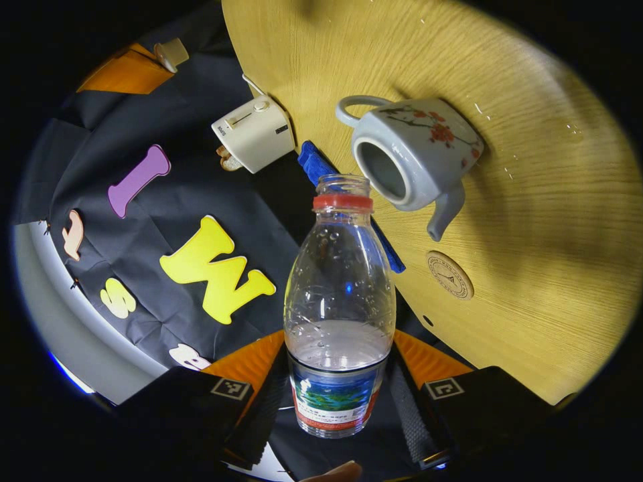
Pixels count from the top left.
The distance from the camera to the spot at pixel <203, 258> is 21.9 in.
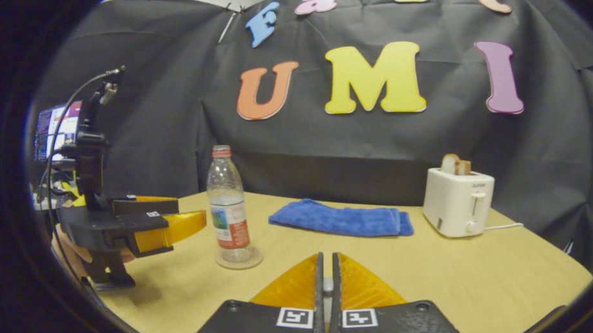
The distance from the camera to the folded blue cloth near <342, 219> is 20.8 in.
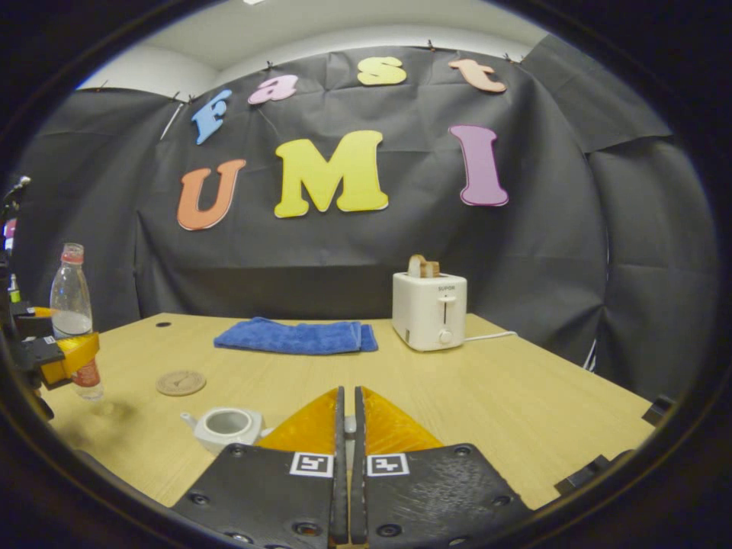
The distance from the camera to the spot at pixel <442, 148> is 25.6 in.
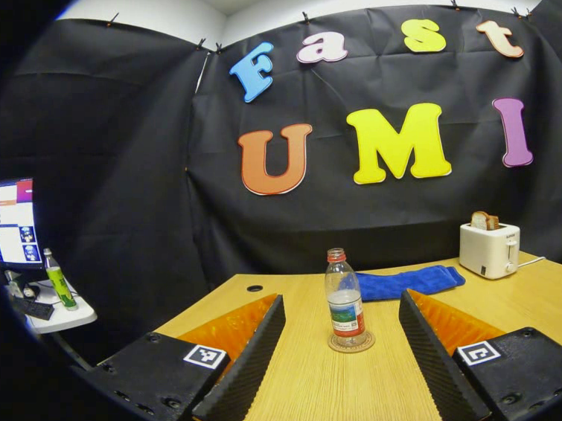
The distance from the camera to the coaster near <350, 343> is 12.6 in.
